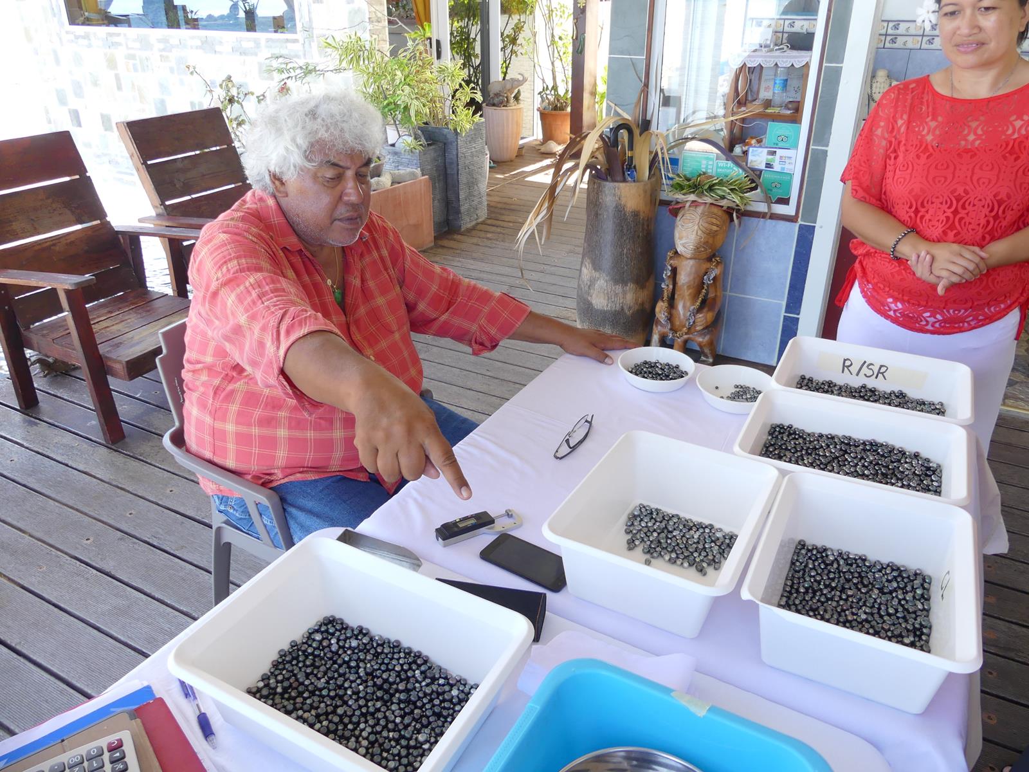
Is the camera closer to the tall wooden vase than to the black phone case at (509, 600)? -> No
How far does the camera sit from the white trousers? -> 7.1 feet
What distance is the wooden tiki statue from the camera at? -> 10.4 feet
If you measured from the camera, would pixel (700, 490) or pixel (1021, 83) be closer? -> Pixel (700, 490)
